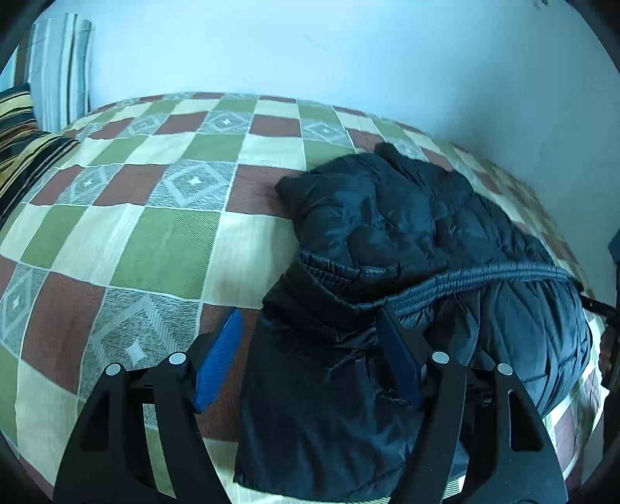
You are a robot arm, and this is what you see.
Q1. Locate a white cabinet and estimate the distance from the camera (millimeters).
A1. not in this picture

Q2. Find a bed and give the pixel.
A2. (155,240)

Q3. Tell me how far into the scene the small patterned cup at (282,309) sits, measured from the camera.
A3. not in the image

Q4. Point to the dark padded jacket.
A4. (407,248)

